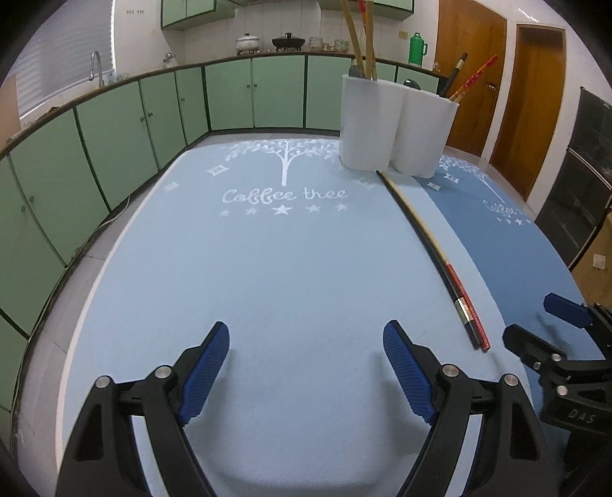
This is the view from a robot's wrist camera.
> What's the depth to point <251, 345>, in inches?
about 5.1 in
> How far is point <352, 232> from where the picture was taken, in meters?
about 0.198 m
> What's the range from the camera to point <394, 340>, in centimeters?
about 10.2 cm
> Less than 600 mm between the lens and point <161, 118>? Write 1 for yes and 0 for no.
0
